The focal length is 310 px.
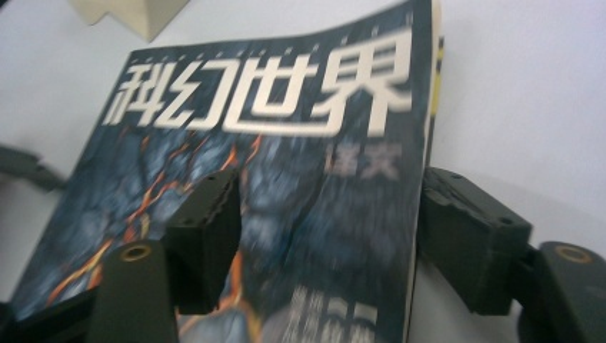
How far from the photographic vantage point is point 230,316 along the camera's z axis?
11.1 centimetres

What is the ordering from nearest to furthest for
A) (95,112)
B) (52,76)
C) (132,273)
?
(132,273) → (95,112) → (52,76)

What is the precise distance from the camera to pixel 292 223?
116 millimetres

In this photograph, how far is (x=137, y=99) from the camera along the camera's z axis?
0.576ft

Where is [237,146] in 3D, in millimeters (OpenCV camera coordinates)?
(-29, -11, 139)

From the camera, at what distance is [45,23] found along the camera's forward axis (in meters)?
0.280

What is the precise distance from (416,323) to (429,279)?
14 mm

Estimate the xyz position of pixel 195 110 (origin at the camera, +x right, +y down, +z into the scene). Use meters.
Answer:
(-0.054, -0.030, 0.156)

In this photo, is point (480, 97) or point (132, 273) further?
point (480, 97)

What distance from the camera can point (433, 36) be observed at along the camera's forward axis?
0.115m

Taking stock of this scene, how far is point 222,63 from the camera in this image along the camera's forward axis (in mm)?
164

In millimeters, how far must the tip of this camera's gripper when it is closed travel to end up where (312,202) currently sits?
8

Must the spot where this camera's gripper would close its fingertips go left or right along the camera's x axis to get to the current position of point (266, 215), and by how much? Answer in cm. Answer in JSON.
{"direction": "left", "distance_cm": 2.2}

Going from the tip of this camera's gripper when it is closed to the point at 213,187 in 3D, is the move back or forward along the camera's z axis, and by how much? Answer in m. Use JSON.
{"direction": "back", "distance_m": 0.027}

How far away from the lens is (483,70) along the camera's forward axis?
120mm

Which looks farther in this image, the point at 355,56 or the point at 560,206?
the point at 355,56

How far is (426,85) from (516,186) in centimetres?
4.5

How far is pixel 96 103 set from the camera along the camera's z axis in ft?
0.665

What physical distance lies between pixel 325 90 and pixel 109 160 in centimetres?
11.9

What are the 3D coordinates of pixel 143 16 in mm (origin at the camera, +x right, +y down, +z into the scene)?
(-115, -112, 222)

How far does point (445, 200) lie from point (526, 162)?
48 mm

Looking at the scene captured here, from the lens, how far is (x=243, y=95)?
0.150 metres

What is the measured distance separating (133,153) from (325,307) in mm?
122

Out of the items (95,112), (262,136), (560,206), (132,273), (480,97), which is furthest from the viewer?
(95,112)

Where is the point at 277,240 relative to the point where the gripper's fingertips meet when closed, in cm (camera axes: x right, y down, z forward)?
(-1.8, 1.9, 0.3)

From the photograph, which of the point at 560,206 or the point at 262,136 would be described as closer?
the point at 560,206

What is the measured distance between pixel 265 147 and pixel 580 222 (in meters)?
0.110
